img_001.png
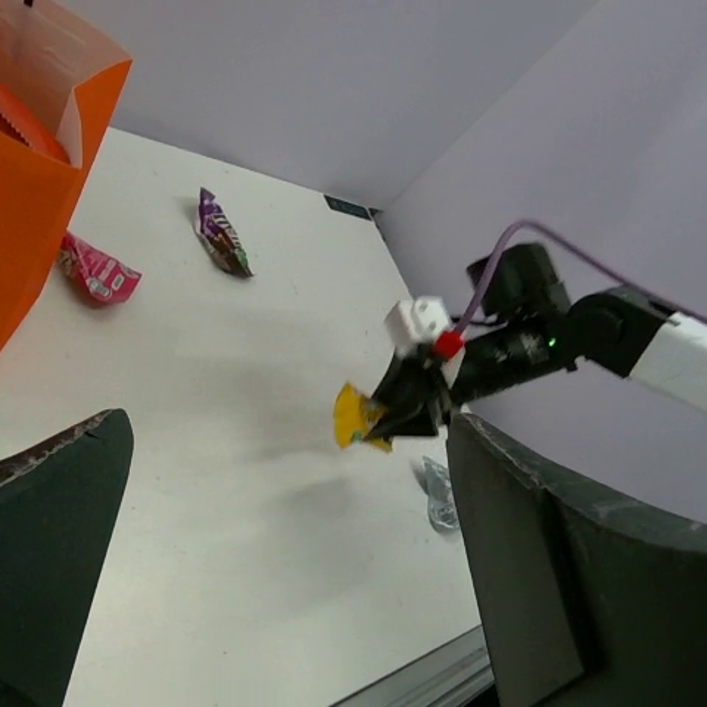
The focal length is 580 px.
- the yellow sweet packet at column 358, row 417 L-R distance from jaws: 2 in to the right.
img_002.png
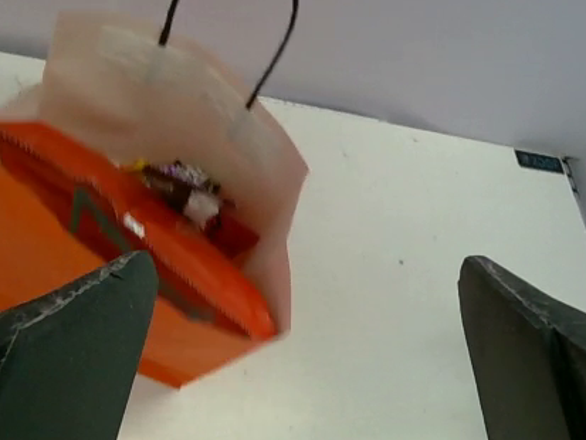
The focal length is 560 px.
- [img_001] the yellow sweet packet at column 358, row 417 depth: 22 in.
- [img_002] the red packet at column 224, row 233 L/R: Left.
